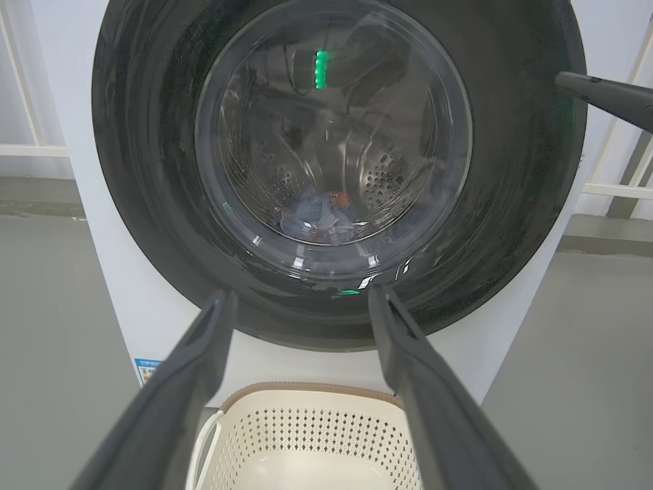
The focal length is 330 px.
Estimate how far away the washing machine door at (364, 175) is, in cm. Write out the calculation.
Physical span ~ 45.2 cm
Edges: (104, 175), (573, 175)
Span in pixels = 573 - 104 = 469 px
Distance from the camera = focal length * physical span / span in pixels = 330 * 45.2 / 469 = 31.8 cm
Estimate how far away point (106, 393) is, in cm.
61.0
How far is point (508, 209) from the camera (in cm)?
33.3
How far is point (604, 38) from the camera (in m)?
0.285
